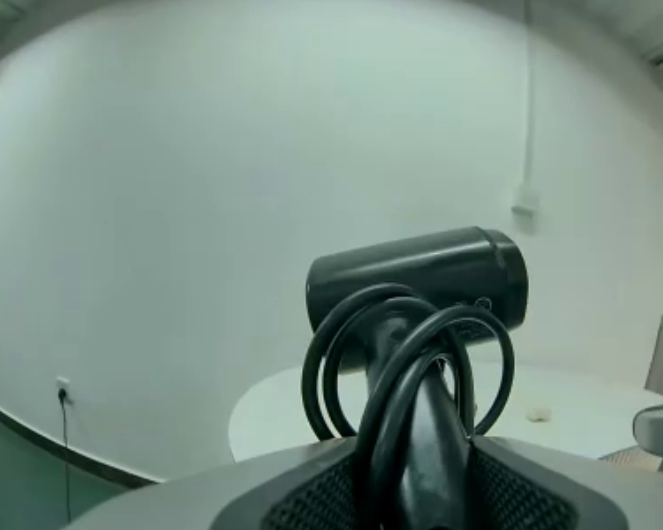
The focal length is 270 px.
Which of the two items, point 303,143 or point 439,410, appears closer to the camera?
point 439,410

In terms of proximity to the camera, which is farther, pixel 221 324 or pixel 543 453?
pixel 221 324

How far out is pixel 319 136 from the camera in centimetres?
84.3

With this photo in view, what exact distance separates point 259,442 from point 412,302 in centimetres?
36.1

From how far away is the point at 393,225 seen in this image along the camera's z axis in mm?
807

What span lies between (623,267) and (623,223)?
20.3 cm

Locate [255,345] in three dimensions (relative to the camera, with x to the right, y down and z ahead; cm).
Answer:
(-24.3, 24.1, 83.2)

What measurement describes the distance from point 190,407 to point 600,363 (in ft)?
5.328

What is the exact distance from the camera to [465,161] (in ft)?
2.616

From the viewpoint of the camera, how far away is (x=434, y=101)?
2.682 feet

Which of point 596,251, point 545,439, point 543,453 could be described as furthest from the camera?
point 596,251

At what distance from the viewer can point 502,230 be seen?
772mm

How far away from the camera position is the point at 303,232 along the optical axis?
2.727 feet

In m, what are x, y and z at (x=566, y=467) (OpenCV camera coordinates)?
(0.069, 0.063, 0.046)

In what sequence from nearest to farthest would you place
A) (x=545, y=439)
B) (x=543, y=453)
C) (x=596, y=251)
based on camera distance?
(x=543, y=453) < (x=545, y=439) < (x=596, y=251)

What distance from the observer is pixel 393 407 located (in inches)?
3.62

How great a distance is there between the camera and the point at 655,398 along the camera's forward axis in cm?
34.6

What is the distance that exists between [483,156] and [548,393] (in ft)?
2.584

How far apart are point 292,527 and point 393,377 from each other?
6.3 cm

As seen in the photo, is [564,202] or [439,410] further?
[564,202]

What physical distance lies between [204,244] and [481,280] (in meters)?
0.884

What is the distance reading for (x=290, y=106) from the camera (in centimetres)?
85.9

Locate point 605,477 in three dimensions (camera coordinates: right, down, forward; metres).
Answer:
(0.070, 0.057, 0.032)
